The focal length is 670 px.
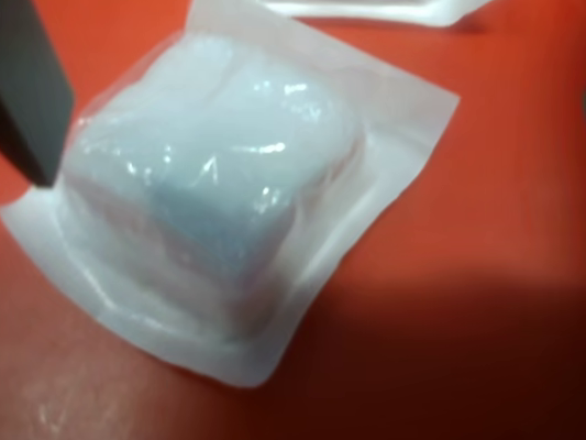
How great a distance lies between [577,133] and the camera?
0.156 metres

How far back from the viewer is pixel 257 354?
5.26 inches

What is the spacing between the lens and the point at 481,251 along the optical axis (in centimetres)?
14.3

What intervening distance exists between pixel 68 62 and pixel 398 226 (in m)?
0.102

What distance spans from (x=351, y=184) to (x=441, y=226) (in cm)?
2.2

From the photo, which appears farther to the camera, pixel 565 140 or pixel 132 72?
pixel 132 72

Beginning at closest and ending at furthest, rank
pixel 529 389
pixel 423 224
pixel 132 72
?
1. pixel 529 389
2. pixel 423 224
3. pixel 132 72

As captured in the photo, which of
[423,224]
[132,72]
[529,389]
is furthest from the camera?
[132,72]

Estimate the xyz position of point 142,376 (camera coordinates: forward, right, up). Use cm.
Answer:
(13.7, -3.0, -3.1)

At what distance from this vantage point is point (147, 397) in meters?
0.135

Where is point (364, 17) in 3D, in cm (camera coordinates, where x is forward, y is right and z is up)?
(18.1, 2.0, 5.5)

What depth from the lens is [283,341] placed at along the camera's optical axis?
0.135 meters

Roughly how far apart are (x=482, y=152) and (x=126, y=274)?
0.085 meters

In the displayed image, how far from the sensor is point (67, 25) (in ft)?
0.631

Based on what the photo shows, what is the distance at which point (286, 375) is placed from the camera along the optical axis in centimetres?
13.4

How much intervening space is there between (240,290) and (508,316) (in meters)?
0.054

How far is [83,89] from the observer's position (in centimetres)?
17.9

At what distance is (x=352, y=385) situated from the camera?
0.131 metres

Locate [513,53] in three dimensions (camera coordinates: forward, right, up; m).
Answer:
(0.171, 0.057, 0.043)

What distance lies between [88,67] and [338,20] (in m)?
0.069

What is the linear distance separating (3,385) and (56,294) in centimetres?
2.1

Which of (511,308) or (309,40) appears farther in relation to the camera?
(309,40)

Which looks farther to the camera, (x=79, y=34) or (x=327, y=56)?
(x=79, y=34)
